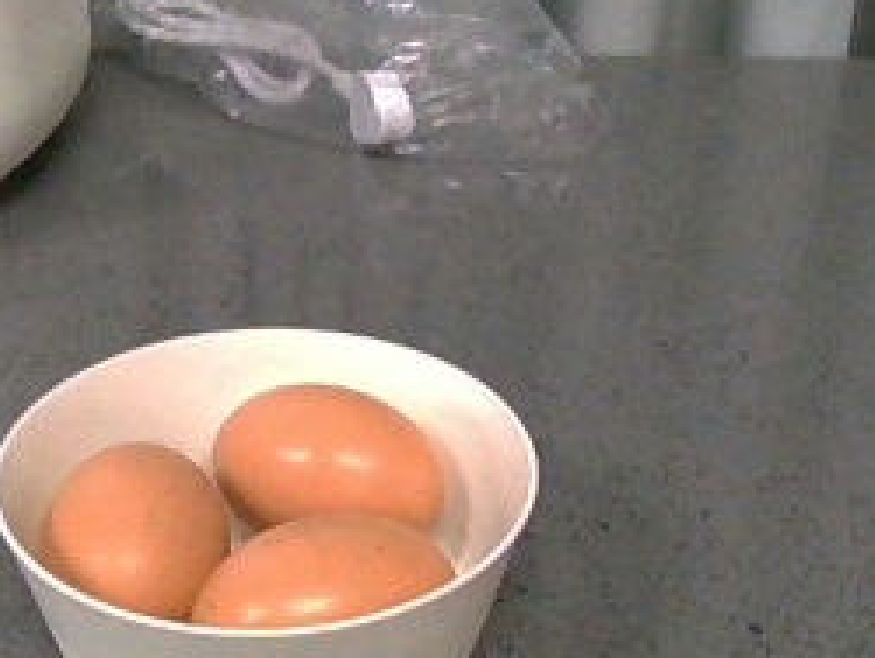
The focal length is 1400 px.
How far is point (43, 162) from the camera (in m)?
0.60
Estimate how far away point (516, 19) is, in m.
0.62
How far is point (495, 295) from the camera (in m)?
0.48
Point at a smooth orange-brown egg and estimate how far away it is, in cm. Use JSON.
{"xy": [299, 449], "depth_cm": 32.6}
